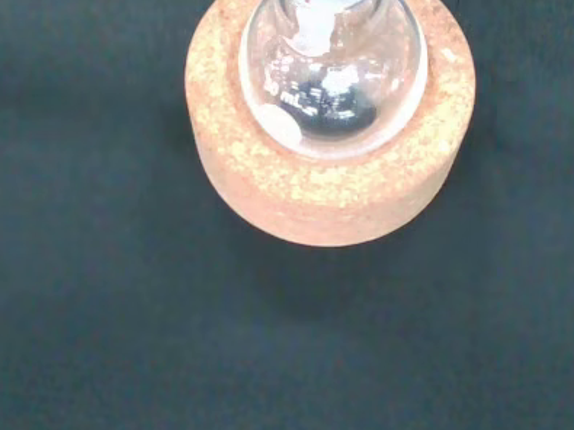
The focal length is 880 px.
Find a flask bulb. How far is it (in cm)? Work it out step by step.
Pixel: (333, 63)
Edge pixels: (246, 27), (419, 27)
Apparent span = 419 - 246 = 173 px
Real span: about 4.5 cm
Depth = focal length * real span / apparent span = 880 * 4.5 / 173 = 22.9 cm
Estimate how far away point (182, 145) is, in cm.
26.1
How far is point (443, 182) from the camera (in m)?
0.253
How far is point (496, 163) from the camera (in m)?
0.263
